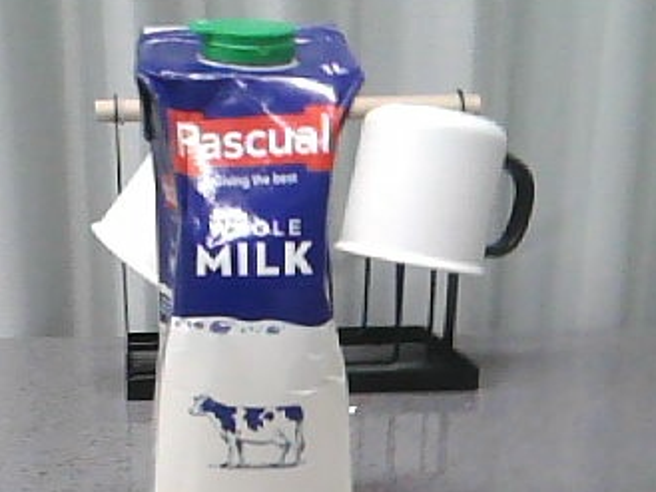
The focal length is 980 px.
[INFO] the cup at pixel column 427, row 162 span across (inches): 3.4
